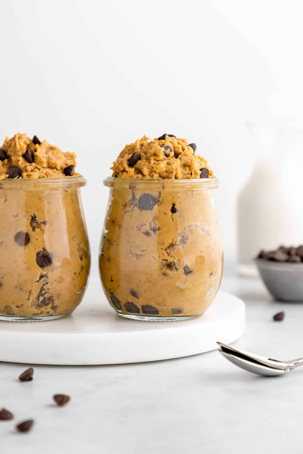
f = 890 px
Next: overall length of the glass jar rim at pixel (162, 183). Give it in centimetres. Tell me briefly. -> 6.7 cm end to end.
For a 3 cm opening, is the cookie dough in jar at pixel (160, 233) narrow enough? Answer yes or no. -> no
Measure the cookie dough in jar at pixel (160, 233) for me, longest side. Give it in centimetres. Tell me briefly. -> It comes to about 10.7 cm.
